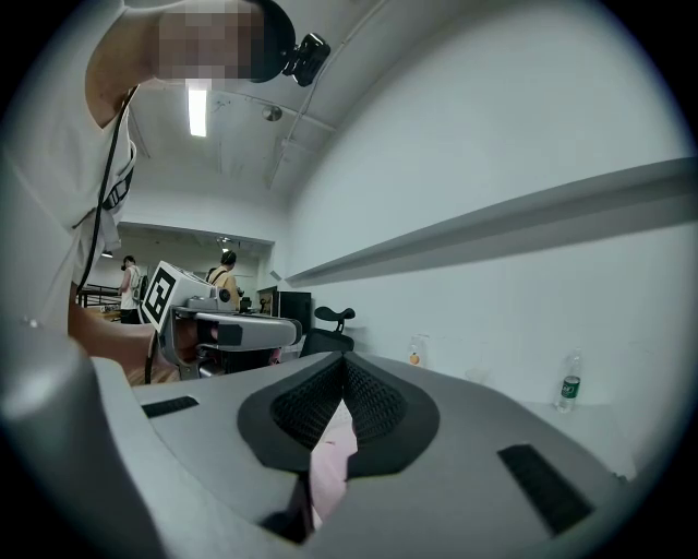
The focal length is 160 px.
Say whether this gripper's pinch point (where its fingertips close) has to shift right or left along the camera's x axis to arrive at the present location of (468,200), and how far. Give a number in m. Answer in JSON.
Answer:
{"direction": "right", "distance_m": 0.464}

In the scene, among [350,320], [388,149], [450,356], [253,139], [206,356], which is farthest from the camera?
[253,139]

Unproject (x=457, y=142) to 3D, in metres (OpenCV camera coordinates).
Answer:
(0.485, -0.573, 0.513)

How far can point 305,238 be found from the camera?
189.5 cm

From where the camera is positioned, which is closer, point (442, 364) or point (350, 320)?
point (442, 364)

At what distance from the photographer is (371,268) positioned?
116.5 centimetres

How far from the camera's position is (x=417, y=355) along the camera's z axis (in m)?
0.732

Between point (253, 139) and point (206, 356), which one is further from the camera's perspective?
point (253, 139)

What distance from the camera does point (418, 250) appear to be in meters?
0.851

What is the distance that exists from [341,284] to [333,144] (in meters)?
1.545

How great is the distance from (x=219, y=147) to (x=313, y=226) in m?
2.066

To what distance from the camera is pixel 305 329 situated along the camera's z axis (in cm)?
179.3

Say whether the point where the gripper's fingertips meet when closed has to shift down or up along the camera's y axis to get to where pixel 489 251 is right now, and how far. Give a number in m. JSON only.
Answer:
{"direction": "up", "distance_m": 0.151}

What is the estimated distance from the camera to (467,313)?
615mm

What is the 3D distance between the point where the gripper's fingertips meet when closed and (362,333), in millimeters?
1161

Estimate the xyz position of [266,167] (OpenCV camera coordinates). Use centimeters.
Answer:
(-133.3, -183.3, 236.0)

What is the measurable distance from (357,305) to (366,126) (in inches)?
57.68

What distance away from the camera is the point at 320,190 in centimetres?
168.7

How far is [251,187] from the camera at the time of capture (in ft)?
8.278

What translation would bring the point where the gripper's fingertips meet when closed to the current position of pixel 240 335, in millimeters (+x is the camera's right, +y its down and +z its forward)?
(-89, 2, 25)

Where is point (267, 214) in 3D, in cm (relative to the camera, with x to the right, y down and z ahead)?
(-136.9, -107.6, 267.1)

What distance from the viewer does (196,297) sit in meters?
0.154

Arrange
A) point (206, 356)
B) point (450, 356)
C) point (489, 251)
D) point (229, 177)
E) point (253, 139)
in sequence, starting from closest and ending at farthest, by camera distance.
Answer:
point (206, 356), point (489, 251), point (450, 356), point (253, 139), point (229, 177)

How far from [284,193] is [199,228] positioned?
1616mm

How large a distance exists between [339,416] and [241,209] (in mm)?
3094

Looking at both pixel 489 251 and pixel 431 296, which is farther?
pixel 431 296

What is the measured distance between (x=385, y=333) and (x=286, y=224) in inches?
102.75
